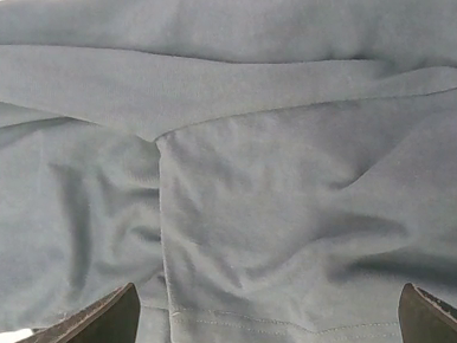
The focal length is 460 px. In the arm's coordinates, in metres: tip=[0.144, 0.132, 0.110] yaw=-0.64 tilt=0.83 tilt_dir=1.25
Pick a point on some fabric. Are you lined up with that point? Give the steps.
Fabric: at (266, 138)
Going straight down, the gripper lands at: (321, 264)
Error right in the picture ≈ -0.027 m
Error up in the picture ≈ 0.061 m
Picture right, in the arm's axes = (cos(yaw), sin(yaw)) = (cos(-0.64), sin(-0.64)) = (0.802, -0.597)
Picture up, in the arm's axes = (-sin(yaw), cos(yaw)) = (0.597, 0.802)
Move = error right * picture right + error up * picture up = -0.027 * (0.802, -0.597) + 0.061 * (0.597, 0.802) = (0.015, 0.065) m
Target = tip + move = (0.144, 0.132) + (0.015, 0.065) = (0.159, 0.197) m
Length of the move = sqrt(0.015^2 + 0.065^2) = 0.067 m
Lined up (within 0.02 m)? 0.067 >= 0.02, so no
